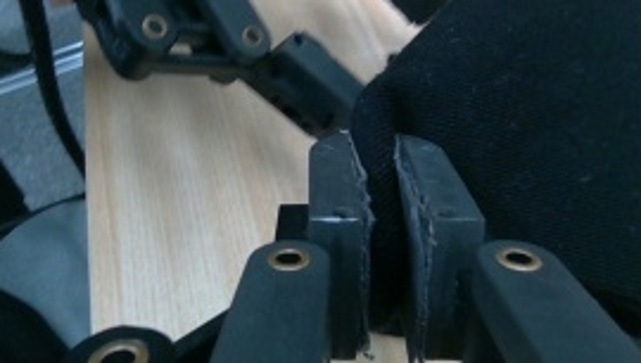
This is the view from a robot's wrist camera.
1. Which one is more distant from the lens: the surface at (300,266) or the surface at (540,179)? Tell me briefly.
The surface at (540,179), by depth.
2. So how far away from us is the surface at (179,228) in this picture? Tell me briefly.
About 165mm from the camera.
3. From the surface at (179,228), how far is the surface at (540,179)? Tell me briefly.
Estimated: 113mm.
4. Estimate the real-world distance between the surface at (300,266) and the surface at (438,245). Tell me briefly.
Around 20mm.
